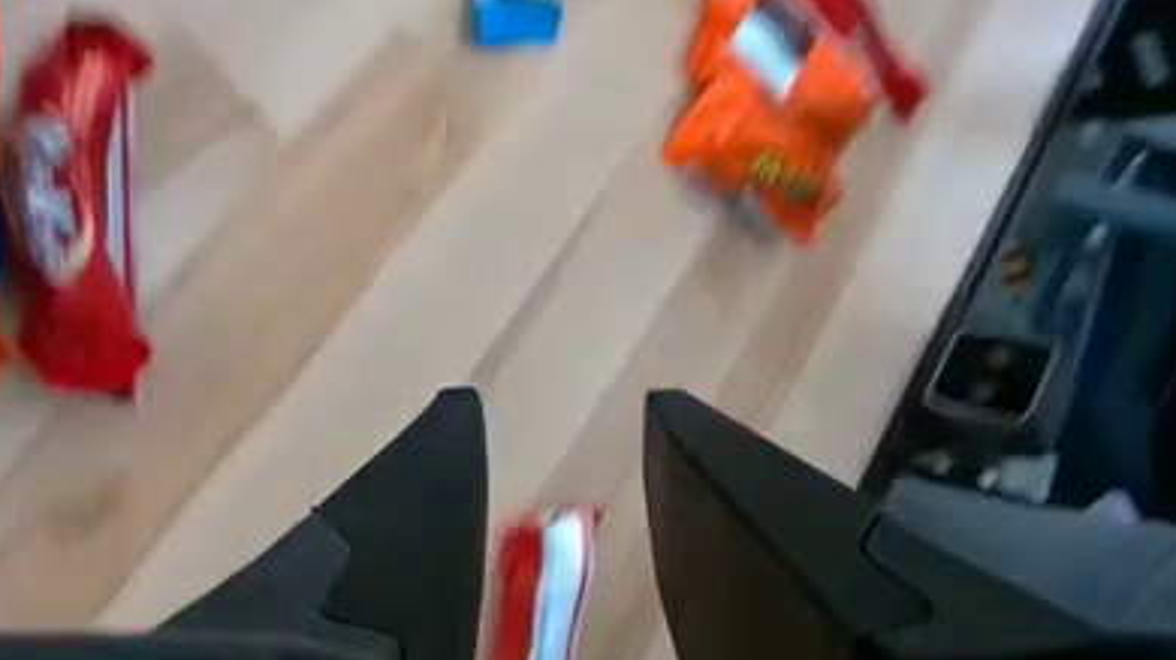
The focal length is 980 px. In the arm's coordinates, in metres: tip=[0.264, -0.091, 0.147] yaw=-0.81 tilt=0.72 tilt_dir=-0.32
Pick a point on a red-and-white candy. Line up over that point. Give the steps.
Red-and-white candy: pixel (541, 634)
Going straight down, the gripper lands at: (153, 329)
Gap right in the picture ≈ 0.113 m
Gap up in the picture ≈ -0.098 m
Picture right, in the arm's axes = (cos(yaw), sin(yaw)) = (cos(-0.81), sin(-0.81)) = (0.689, -0.724)
Picture up, in the arm's axes = (-sin(yaw), cos(yaw)) = (0.724, 0.689)
Move = gap right × picture right + gap up × picture up = 0.113 × (0.689, -0.724) + (-0.098) × (0.724, 0.689) = (0.007, -0.149) m
Goal = tip + move = (0.264, -0.091) + (0.007, -0.149) = (0.271, -0.240) m
Distance to move = √(0.007² + (-0.149)²) = 0.149 m
Lined up before the move (within 0.02 m)? 0.149 ≥ 0.02, so no
